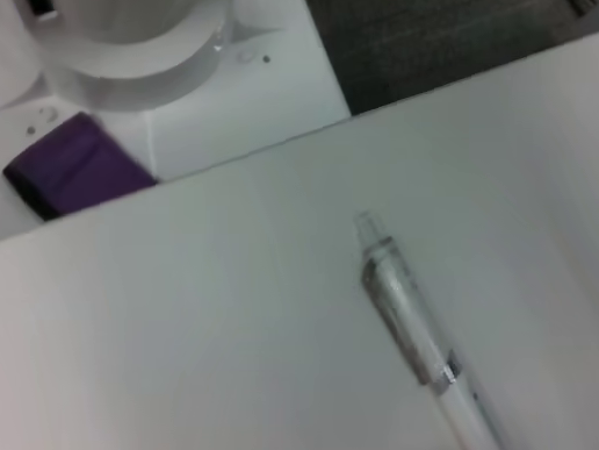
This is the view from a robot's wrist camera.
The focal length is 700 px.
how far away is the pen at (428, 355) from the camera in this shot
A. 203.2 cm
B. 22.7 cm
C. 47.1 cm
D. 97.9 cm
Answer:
B
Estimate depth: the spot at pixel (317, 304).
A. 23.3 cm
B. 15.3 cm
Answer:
A
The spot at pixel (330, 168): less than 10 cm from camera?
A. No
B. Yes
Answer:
A
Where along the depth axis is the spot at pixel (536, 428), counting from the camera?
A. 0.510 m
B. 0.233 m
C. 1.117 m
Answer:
B
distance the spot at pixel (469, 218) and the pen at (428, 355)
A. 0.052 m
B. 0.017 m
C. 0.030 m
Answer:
A
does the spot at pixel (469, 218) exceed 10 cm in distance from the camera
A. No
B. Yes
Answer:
B
